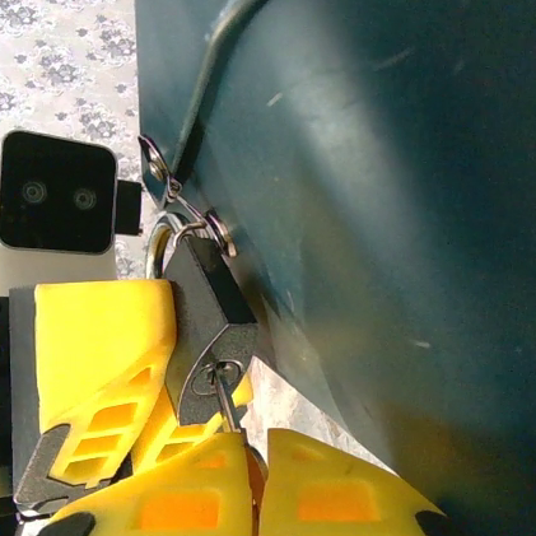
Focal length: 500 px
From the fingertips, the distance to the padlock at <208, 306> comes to 3 cm.
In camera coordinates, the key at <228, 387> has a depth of 11 cm.
